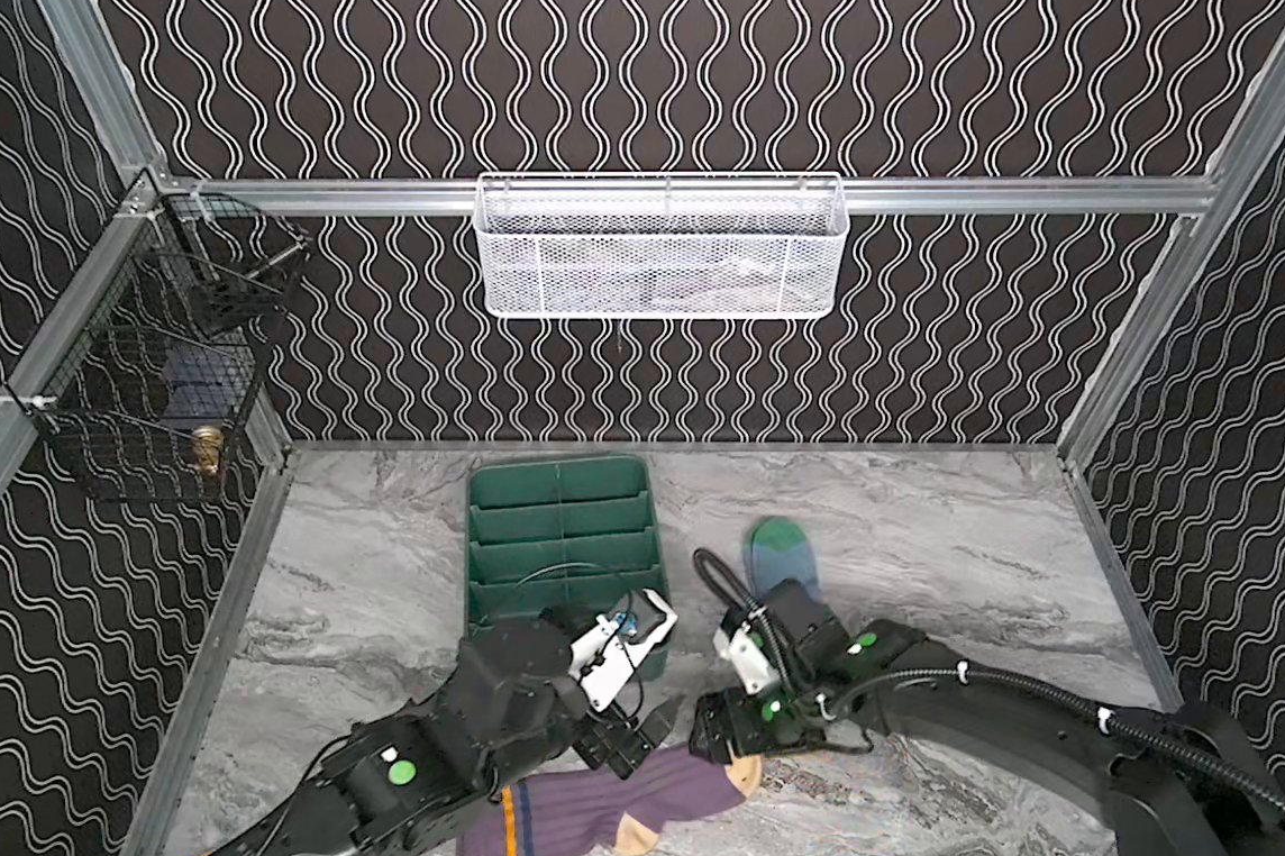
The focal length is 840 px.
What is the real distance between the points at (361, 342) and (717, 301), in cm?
51.2
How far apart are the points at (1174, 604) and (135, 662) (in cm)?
123.2
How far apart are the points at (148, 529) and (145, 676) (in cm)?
16.8
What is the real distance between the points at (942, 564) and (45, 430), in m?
0.999
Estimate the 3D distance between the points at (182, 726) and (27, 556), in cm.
33.3
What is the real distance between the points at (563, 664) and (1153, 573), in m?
0.904
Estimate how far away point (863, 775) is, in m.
0.924
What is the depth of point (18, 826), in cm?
75.7
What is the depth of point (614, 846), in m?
0.862
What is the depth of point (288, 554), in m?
1.115
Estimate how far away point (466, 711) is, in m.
0.526
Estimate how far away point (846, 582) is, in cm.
108.5
